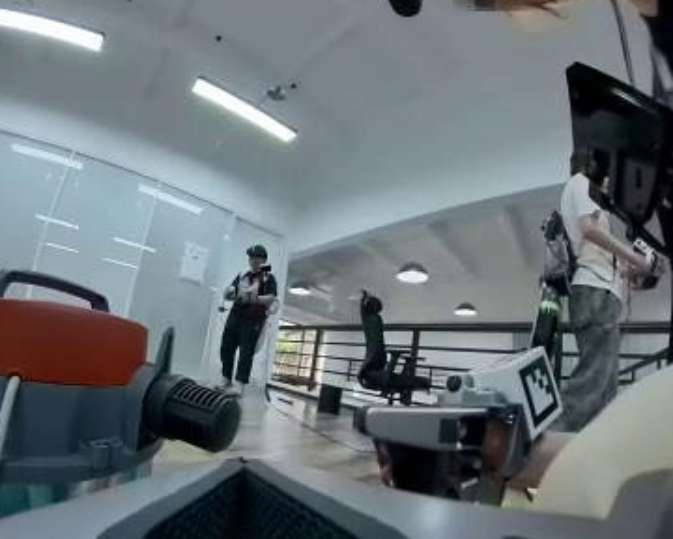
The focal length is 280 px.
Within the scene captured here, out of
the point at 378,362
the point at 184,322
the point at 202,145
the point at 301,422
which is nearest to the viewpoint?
the point at 301,422

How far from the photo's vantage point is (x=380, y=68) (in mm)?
3228

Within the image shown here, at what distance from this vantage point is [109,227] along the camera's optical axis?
97.38 inches

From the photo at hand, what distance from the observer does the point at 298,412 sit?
7.314 ft

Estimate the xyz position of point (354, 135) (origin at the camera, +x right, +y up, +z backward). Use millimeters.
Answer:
(318, 1924, -4126)

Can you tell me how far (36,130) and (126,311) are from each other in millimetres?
2457

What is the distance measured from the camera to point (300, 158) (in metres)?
4.417

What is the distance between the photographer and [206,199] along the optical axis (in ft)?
11.454

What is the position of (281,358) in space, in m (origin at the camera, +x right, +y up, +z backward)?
(-0.911, -1.539, -4.682)

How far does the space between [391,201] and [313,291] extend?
9.526 ft

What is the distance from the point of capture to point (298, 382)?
4.439 m

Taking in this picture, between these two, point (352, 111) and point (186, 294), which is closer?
point (186, 294)

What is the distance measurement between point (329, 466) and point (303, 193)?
4223mm

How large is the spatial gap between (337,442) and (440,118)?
3.529 m

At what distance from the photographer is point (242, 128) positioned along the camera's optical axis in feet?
12.399

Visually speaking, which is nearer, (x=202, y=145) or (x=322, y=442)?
(x=322, y=442)

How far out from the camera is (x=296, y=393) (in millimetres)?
3438

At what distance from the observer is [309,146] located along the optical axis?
423.6 centimetres

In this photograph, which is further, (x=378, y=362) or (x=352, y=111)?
(x=352, y=111)

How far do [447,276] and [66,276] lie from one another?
229.71 inches

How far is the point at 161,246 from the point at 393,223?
2.742 m

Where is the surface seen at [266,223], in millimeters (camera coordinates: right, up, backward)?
(-1022, 709, -4192)

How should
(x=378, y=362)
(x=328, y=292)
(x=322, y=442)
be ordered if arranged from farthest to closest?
(x=328, y=292) → (x=378, y=362) → (x=322, y=442)
